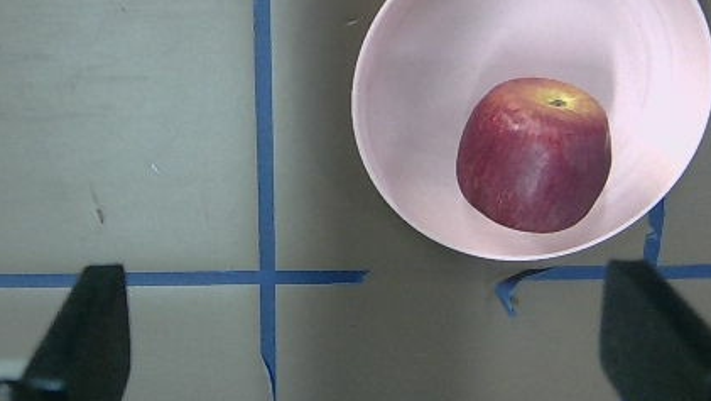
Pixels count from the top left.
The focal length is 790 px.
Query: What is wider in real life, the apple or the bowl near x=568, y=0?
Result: the bowl
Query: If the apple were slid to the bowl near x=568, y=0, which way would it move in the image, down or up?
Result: up
